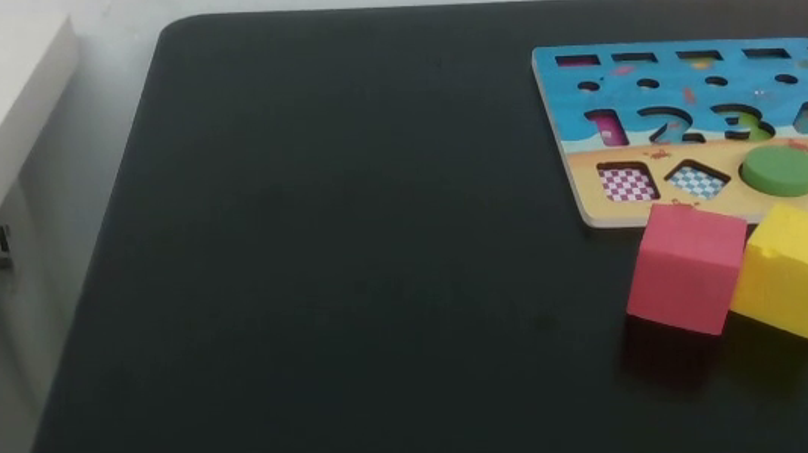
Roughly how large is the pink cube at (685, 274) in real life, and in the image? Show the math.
Physical span ≈ 5.1 cm
Edge pixels: (673, 325), (702, 211)
Span in the image = √((702 - 673)² + (325 - 211)²) = 118 px
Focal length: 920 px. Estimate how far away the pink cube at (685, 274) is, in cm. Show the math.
Depth = focal length × physical span / span in the image = 920 × 5.1 / 118 = 39.8 cm
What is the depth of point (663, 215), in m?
0.402
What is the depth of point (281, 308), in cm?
41.2
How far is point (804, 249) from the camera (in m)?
0.381
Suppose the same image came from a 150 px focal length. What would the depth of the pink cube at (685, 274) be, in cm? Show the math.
Depth = focal length × physical span / span in the image = 150 × 5.1 / 118 = 6.5 cm
